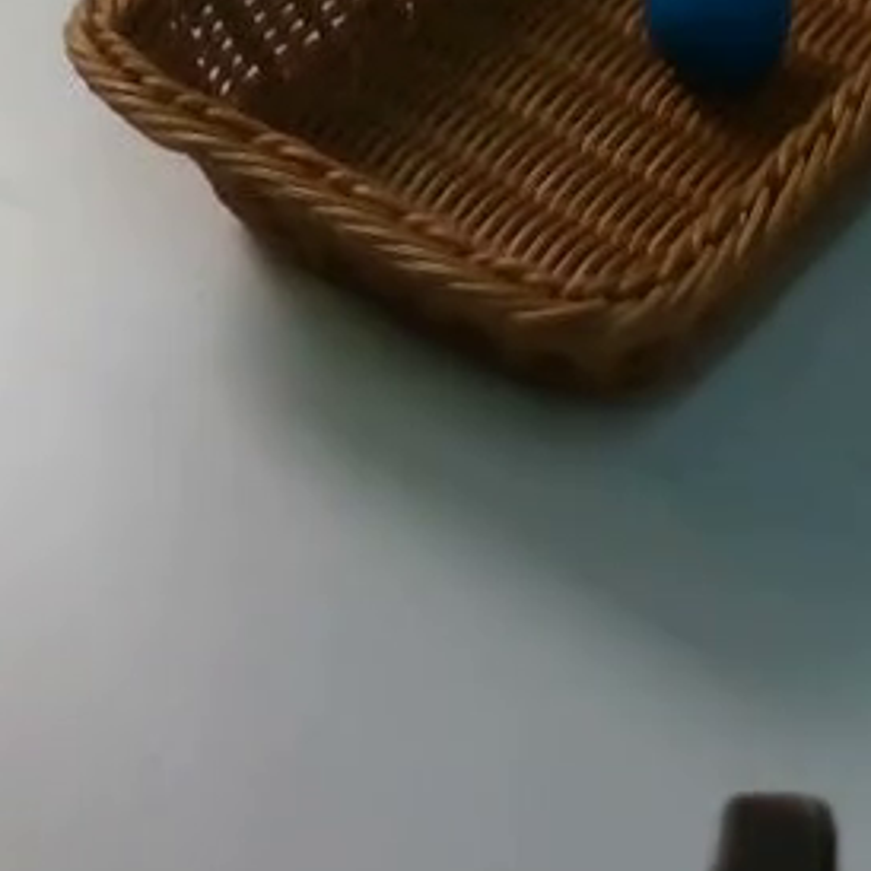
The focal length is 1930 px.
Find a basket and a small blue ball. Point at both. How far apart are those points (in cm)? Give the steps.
Basket: at (389, 33), depth ≈ 58.6 cm
Small blue ball: at (720, 7), depth ≈ 54.4 cm
Difference across the image ≈ 9.9 cm
Depth difference = 58.6 - 54.4 = 4.2 cm
Distance = √(difference across the image² + depth difference²) = √(9.9² + 4.2²) = 10.8 cm
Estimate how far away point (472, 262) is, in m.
0.457
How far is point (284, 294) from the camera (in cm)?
53.1
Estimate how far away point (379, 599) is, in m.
0.467
